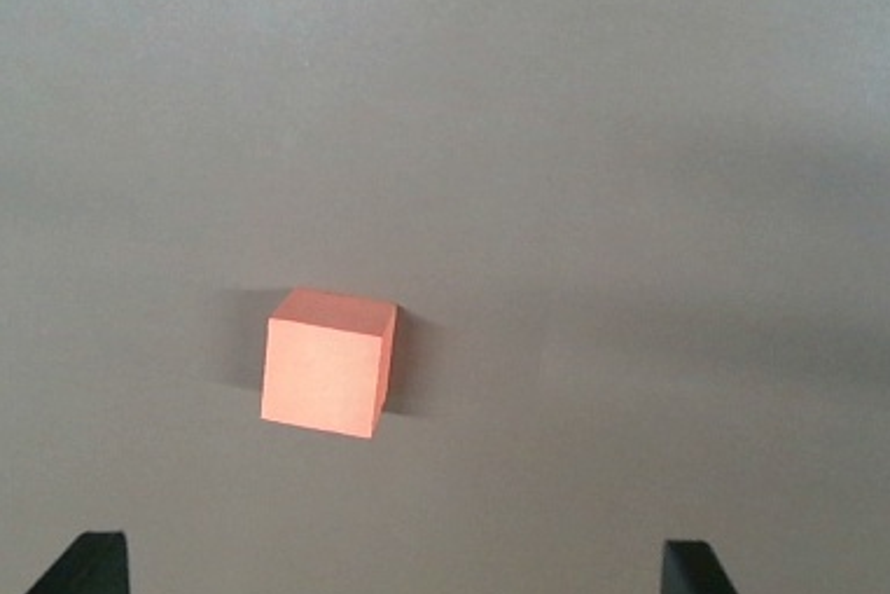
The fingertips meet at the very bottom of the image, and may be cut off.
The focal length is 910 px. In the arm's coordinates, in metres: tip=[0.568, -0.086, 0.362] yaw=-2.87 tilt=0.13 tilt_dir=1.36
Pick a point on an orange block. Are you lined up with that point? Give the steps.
Orange block: at (332, 363)
Where the gripper would land: (474, 221)
Gap right in the image: about -0.075 m
Gap up in the image: about -0.066 m
Image right, in the arm's axes = (cos(yaw), sin(yaw)) = (cos(-2.87), sin(-2.87)) = (-0.963, -0.268)
Image up, in the arm's axes = (-sin(yaw), cos(yaw)) = (0.268, -0.963)
Move = gap right * image right + gap up * image up = -0.075 * (-0.963, -0.268) + (-0.066) * (0.268, -0.963) = (0.055, 0.084) m
New position = tip + move = (0.568, -0.086) + (0.055, 0.084) = (0.623, -0.002) m
Length of the move = sqrt(0.055^2 + 0.084^2) = 0.100 m
Lined up (within 0.02 m)? 0.100 >= 0.02, so no
